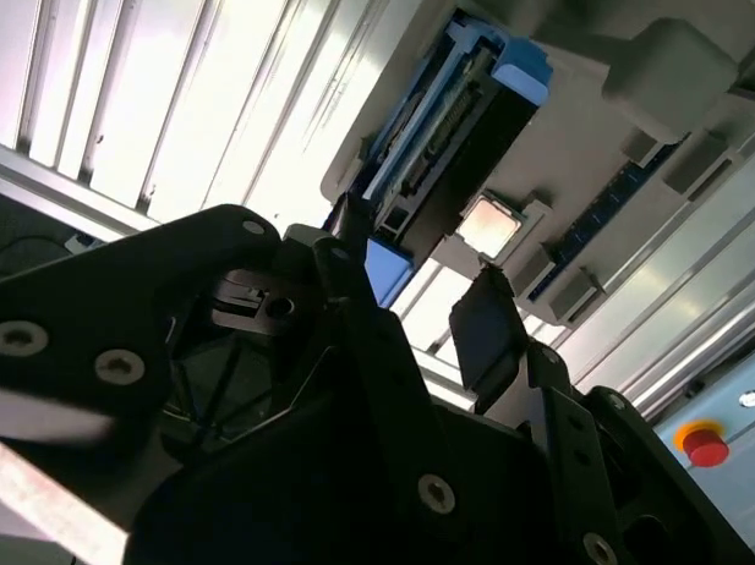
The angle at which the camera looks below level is 59 deg.
